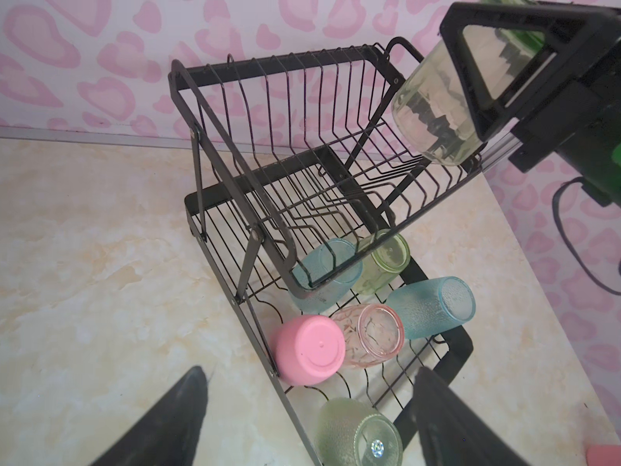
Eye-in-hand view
Question: Looking at the image, is the rack at (347, 185) situated on the gripper's left or right? Reply in plain English.
Answer: From what I can see, right.

Question: I want to know the distance between the gripper fingertips and the opaque pink cup at (308, 345). [inches] Reply in plain English.
Answer: approx 7.4in

Question: What is the remaining forward travel for the fingers to reach the rack at (347, 185) in inches? Reply in plain English.
Answer: 16.6in or so.

